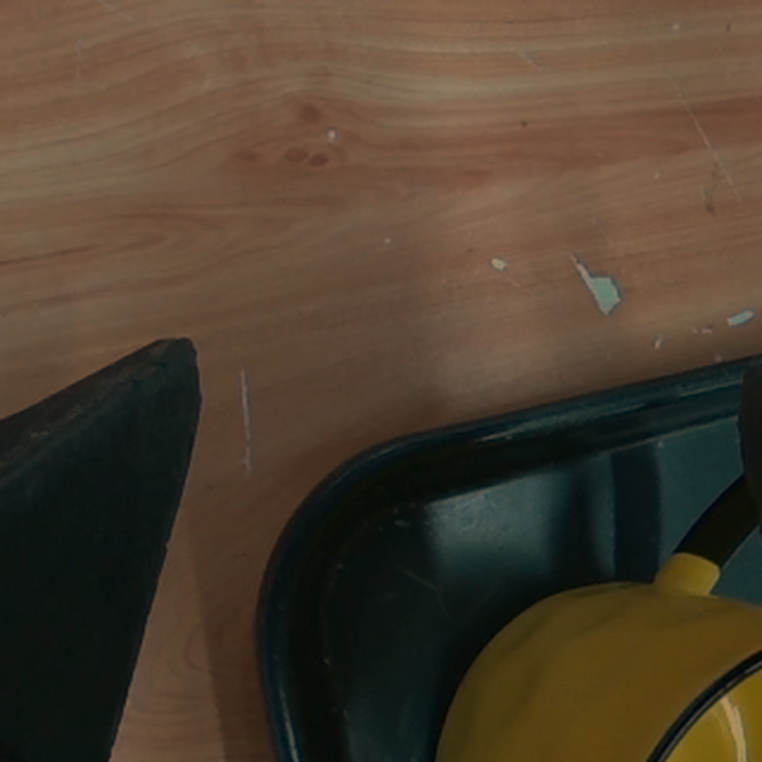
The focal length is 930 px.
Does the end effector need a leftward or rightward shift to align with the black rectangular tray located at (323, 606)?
left

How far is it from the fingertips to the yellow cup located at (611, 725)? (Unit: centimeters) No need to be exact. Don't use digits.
six centimetres

